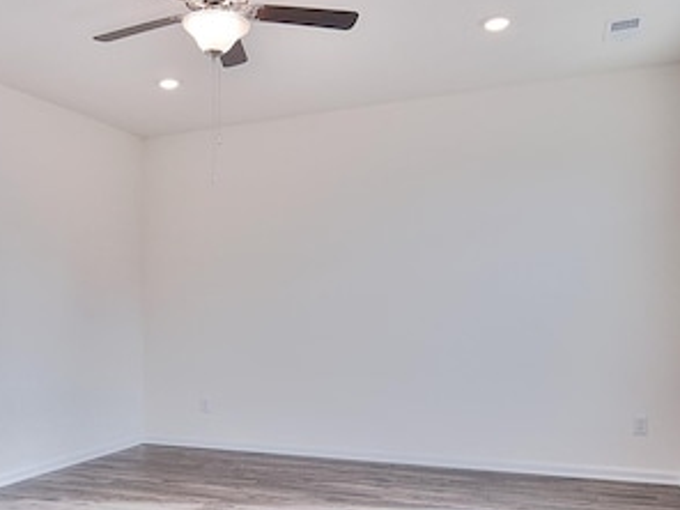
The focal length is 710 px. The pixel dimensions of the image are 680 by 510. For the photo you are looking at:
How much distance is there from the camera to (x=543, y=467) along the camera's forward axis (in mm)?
4986

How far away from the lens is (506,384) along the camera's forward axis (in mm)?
5092

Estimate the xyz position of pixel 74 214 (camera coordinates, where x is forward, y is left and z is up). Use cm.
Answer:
(510, 199, 31)

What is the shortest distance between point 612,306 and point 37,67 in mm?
3935

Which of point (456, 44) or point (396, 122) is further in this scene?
point (396, 122)

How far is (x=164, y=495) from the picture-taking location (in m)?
4.14

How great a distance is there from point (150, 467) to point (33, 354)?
1.18m

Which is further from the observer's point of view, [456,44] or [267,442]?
[267,442]

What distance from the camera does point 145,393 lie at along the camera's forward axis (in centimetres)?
586

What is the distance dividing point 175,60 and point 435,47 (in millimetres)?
1494

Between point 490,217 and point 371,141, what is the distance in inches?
40.0

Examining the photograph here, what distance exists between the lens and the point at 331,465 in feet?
16.8

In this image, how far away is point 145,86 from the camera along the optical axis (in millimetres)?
4685

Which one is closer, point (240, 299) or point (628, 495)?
point (628, 495)

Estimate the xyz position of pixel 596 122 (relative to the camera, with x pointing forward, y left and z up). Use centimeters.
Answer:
(509, -159, 82)

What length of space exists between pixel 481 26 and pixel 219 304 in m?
2.85

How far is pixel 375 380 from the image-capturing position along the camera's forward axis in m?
5.31

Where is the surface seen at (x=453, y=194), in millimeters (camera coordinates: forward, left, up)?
(5280, -754, 405)

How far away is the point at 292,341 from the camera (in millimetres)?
5520

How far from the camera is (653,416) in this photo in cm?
486

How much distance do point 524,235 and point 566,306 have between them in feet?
1.79
